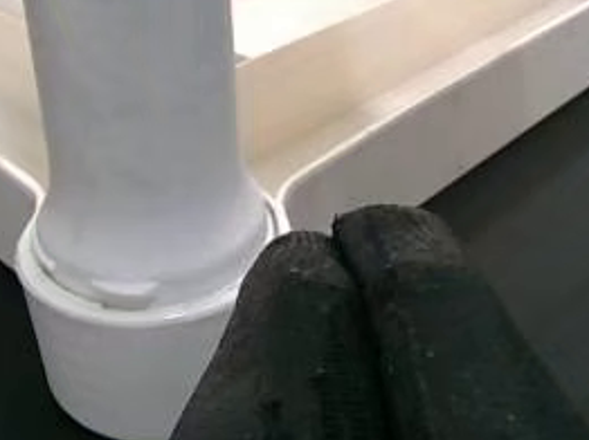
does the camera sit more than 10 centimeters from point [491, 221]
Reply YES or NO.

YES

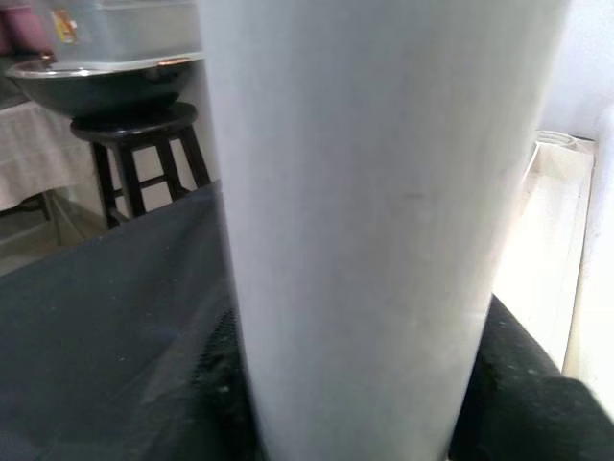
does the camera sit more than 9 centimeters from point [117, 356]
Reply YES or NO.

YES

